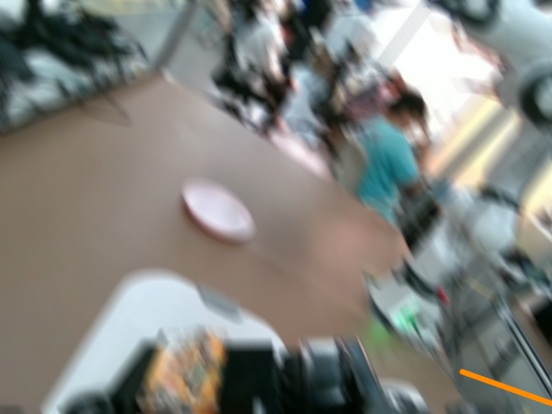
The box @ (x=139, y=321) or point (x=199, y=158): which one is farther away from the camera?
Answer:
point (x=199, y=158)
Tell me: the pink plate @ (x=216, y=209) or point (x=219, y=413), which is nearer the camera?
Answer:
point (x=219, y=413)
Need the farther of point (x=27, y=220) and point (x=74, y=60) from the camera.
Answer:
point (x=74, y=60)
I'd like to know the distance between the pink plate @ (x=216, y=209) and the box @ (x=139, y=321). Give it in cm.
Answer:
57.6 cm
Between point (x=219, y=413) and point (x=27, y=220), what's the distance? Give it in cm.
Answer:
67.9 cm
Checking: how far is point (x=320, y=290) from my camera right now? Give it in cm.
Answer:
102.8 cm
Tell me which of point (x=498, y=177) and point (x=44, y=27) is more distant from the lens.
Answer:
point (x=44, y=27)
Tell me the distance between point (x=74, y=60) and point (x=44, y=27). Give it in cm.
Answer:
16.8 cm
